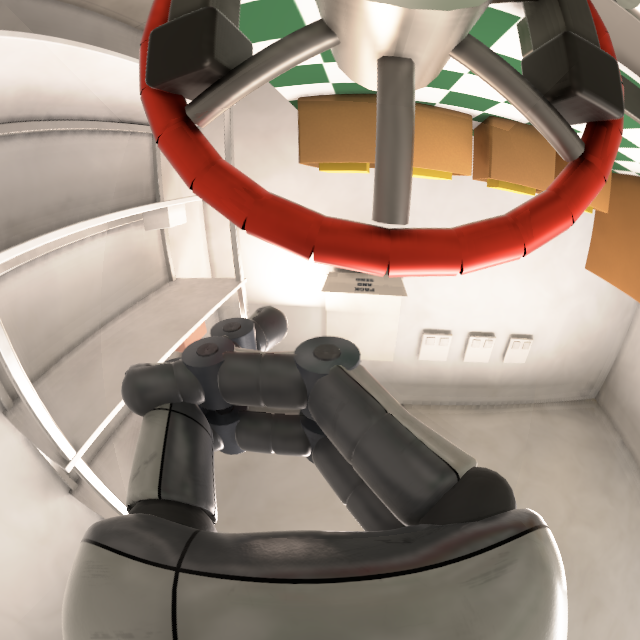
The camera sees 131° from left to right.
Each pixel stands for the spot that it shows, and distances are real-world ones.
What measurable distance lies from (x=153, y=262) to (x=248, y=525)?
154.5cm

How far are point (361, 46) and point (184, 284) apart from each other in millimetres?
1475

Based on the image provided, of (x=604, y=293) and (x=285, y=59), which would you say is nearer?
(x=285, y=59)

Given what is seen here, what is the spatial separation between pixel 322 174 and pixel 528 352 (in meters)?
1.933

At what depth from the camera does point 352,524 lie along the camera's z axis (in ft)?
4.196

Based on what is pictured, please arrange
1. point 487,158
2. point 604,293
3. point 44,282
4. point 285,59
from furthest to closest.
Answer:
point 604,293 → point 44,282 → point 487,158 → point 285,59

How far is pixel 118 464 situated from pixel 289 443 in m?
1.242

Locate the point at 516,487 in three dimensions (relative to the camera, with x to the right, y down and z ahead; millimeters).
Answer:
(1318, 1124, 1307)

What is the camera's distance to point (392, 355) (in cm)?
189.8

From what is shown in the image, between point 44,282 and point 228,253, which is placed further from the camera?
point 228,253

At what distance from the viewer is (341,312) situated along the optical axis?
1806 millimetres

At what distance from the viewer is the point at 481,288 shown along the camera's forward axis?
161.7 centimetres

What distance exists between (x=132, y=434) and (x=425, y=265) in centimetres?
135.5

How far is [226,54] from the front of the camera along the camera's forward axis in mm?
76

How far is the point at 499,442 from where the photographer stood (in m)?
1.676

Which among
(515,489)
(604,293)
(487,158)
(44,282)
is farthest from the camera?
(604,293)

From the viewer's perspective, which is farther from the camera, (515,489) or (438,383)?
(438,383)

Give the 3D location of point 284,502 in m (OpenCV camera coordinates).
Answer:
(-0.212, 1.091, 1.415)

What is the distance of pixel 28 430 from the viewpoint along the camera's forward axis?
0.416 metres

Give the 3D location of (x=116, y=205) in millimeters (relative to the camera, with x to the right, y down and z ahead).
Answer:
(-902, -508, 936)

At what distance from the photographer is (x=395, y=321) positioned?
1.775 meters

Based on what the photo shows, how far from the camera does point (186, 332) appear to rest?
0.901 metres

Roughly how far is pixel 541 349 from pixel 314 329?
1822mm
